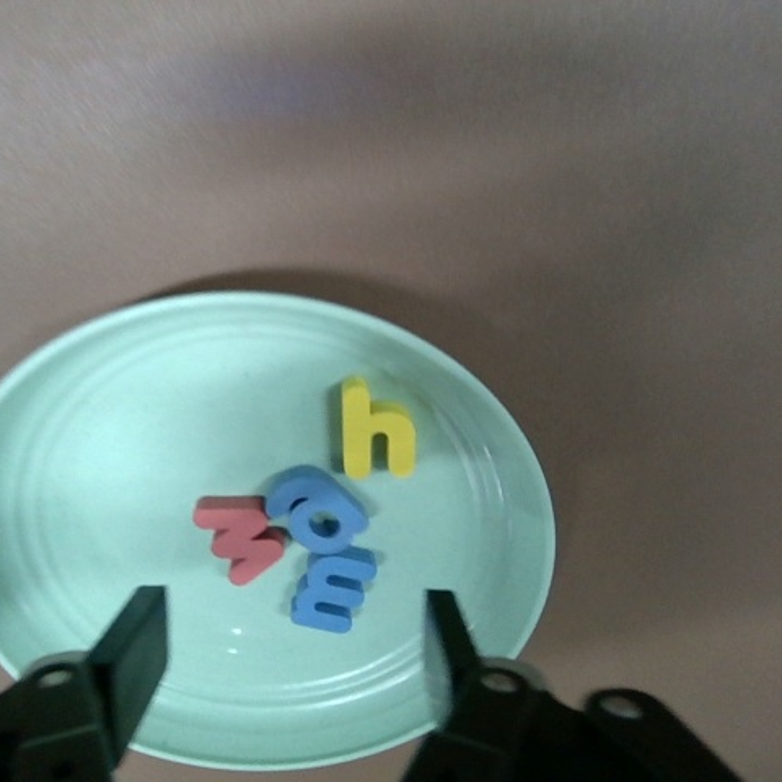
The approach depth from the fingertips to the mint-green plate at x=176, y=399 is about 0.05 m.
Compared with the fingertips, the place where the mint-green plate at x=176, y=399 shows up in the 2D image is higher.
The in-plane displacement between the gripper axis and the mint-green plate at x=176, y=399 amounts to 0.04 m left and 0.06 m up.
